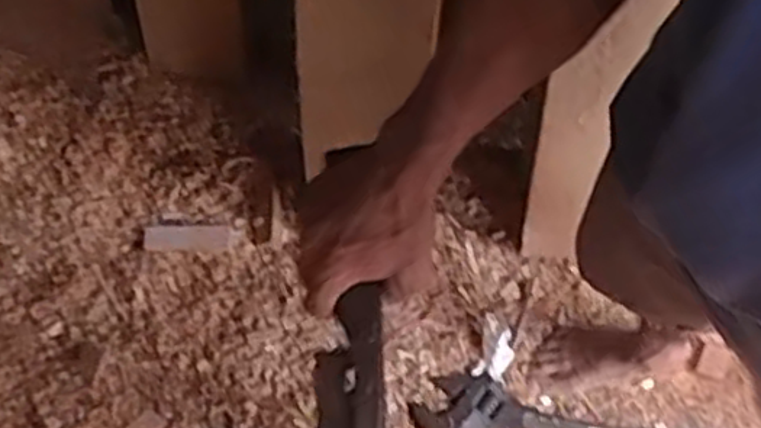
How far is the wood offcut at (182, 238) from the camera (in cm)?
136.8
